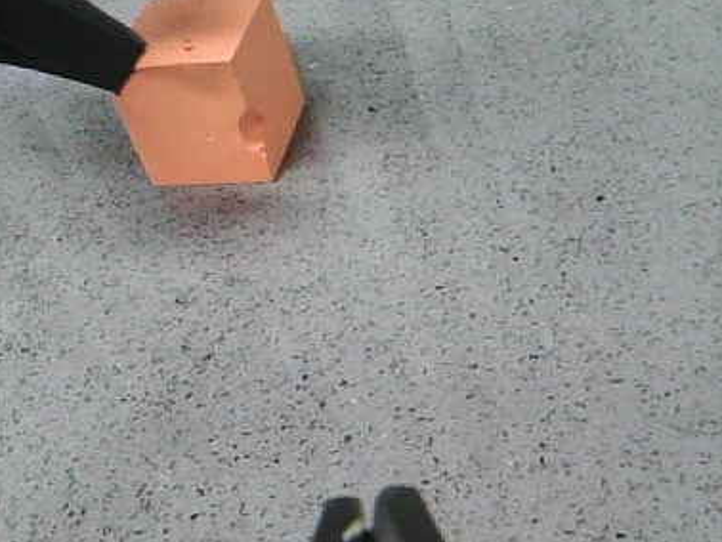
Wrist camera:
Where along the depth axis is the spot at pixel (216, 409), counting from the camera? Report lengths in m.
About 0.329 m
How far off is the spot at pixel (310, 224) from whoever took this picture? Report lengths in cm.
About 39.1 cm
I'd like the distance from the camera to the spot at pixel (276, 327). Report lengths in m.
About 0.352 m
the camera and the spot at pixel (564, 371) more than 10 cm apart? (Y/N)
Y
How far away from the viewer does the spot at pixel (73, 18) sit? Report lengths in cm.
About 33.1 cm
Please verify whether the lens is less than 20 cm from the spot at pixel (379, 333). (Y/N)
N
